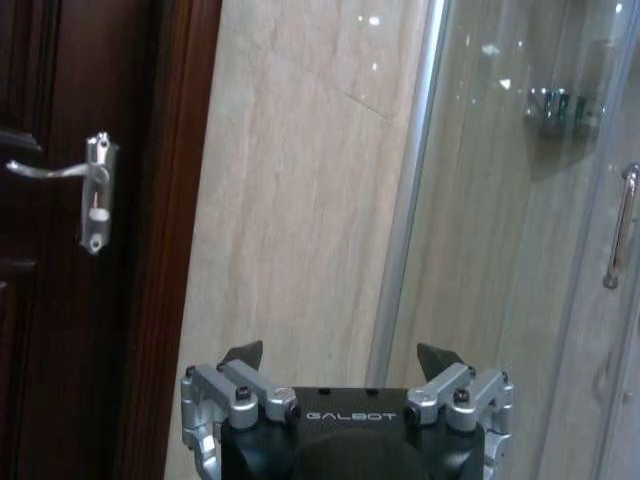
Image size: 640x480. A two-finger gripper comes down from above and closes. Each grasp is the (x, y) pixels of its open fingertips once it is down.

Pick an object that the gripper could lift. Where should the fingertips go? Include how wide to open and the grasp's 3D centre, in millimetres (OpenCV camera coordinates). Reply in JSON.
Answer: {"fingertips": [[78, 184], [81, 155]], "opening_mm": 36, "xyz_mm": [-397, -89, 521]}

